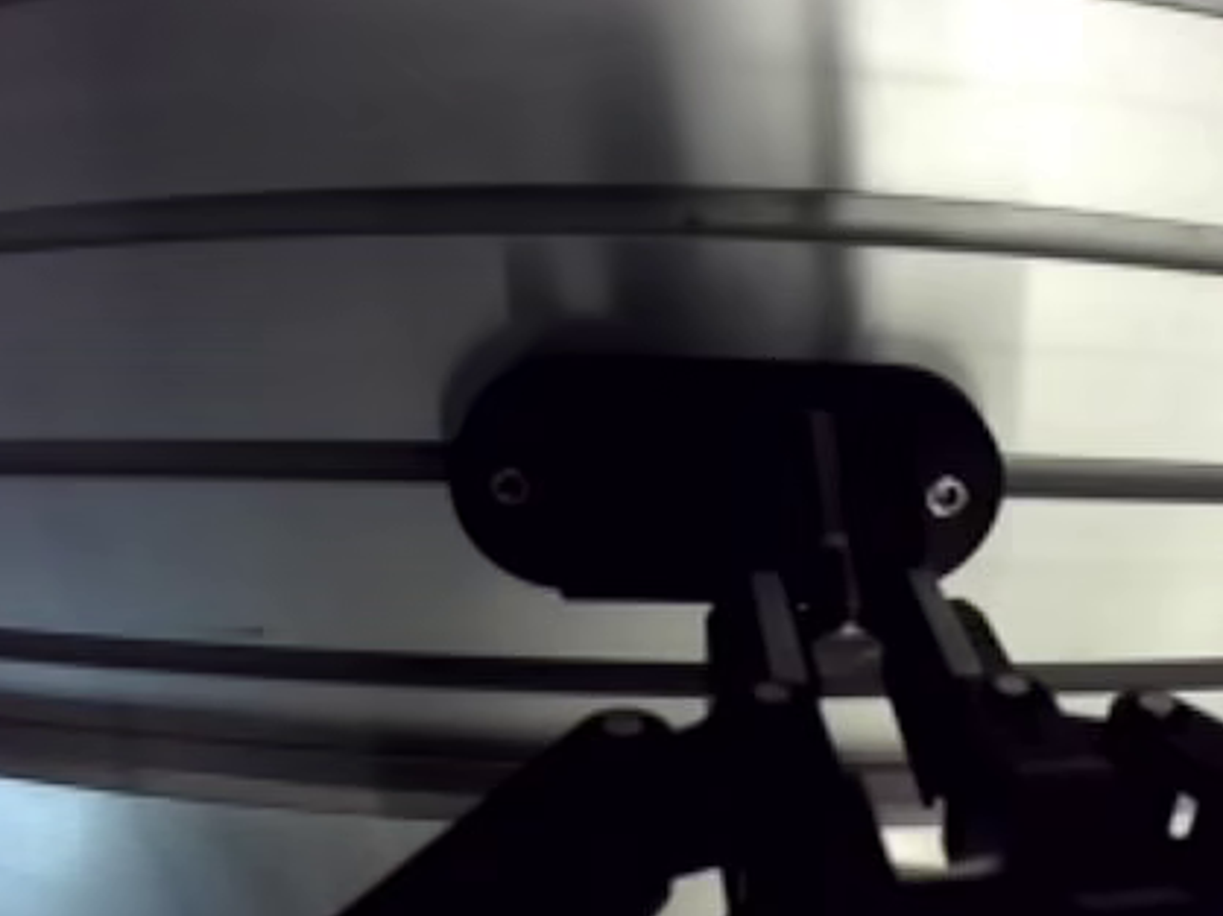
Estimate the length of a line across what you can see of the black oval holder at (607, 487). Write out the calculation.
Actual span: about 10.4 cm
Edge pixels: (448, 473), (1001, 486)
Span in pixels = sqrt((1001 - 448)^2 + (486 - 473)^2) = 553 px
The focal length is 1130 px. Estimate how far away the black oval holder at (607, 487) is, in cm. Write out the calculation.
Distance from the camera = focal length * actual span / span in pixels = 1130 * 10.4 / 553 = 21.3 cm
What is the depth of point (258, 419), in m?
0.211
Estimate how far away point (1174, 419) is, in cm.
20.8
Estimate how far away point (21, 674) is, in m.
0.245
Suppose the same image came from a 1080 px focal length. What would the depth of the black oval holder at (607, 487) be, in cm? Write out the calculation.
Distance from the camera = focal length * actual span / span in pixels = 1080 * 10.4 / 553 = 20.3 cm
